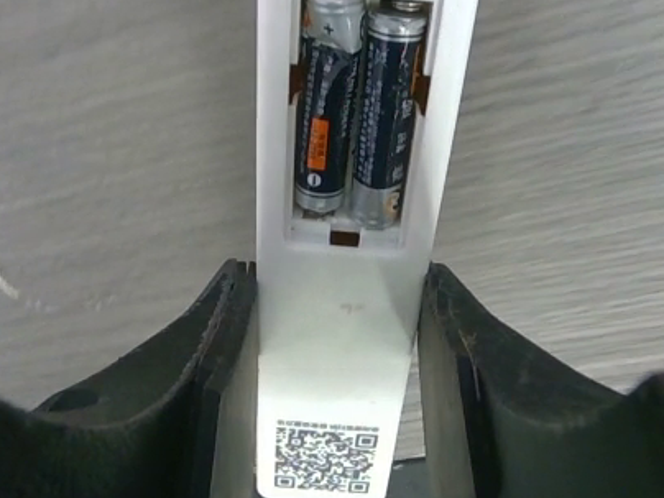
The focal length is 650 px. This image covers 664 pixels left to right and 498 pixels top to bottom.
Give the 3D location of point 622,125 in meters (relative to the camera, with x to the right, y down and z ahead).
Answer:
(0.076, -0.032, 0.164)

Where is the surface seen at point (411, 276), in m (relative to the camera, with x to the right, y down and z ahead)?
(0.016, 0.006, 0.131)

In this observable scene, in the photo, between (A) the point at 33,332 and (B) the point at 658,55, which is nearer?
(B) the point at 658,55

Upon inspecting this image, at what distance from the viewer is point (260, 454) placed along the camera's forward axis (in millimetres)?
163

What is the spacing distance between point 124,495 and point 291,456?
0.362 ft

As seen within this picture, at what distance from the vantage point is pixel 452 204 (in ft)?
0.594

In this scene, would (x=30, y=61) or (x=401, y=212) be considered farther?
(x=30, y=61)

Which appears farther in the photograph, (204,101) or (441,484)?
(204,101)

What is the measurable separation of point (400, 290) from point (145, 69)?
3.70 inches

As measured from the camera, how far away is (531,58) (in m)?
0.158

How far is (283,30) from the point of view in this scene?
10.4 cm

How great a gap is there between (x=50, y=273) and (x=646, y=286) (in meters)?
0.184

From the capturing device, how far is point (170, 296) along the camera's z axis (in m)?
0.209

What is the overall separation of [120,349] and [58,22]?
108 millimetres

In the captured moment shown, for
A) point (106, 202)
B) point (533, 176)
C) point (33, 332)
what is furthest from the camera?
point (33, 332)

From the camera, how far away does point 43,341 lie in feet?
0.738

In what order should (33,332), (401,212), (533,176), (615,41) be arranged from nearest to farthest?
(401,212) → (615,41) → (533,176) → (33,332)

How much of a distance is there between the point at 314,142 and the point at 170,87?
0.245 ft

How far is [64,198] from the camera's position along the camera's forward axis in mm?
195

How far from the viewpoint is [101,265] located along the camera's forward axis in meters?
0.206

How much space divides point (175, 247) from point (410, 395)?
9.0 cm

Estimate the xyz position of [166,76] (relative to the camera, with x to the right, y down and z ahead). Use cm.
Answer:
(-4.4, -4.7, 17.2)

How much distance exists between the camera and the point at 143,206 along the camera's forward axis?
193 millimetres
